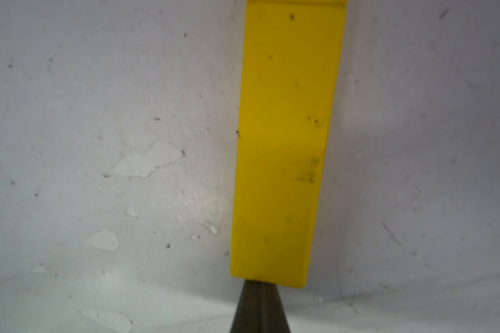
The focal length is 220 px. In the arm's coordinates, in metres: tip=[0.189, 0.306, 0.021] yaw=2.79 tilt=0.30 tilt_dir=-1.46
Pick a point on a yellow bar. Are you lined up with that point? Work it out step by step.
Yellow bar: at (292, 34)
Going straight down, the gripper lands at: (261, 275)
Error right in the picture ≈ 0.012 m
Error up in the picture ≈ 0.091 m
Picture right, in the arm's axes = (cos(yaw), sin(yaw)) = (cos(2.79), sin(2.79)) = (-0.939, 0.344)
Picture up, in the arm's axes = (-sin(yaw), cos(yaw)) = (-0.344, -0.939)
Move = error right × picture right + error up × picture up = 0.012 × (-0.939, 0.344) + 0.091 × (-0.344, -0.939) = (-0.043, -0.081) m
New position = tip + move = (0.189, 0.306) + (-0.043, -0.081) = (0.146, 0.225) m
Distance to move = √((-0.043)² + (-0.081)²) = 0.092 m
Lined up (within 0.02 m)? 0.092 ≥ 0.02, so no
